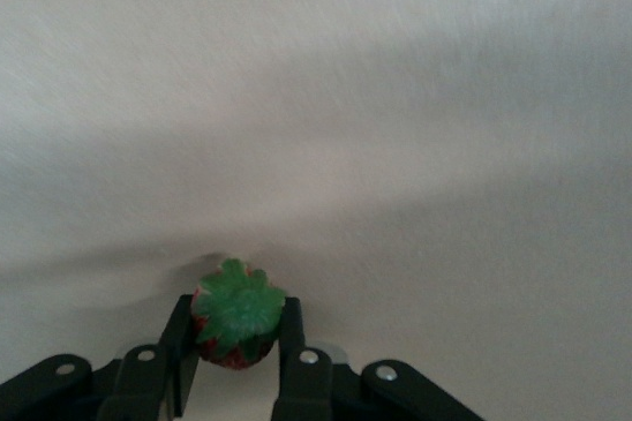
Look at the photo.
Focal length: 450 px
the small red strawberry at pixel column 235, row 303 real width - 2.9 cm
the small red strawberry at pixel column 235, row 303 camera depth - 14.0 cm
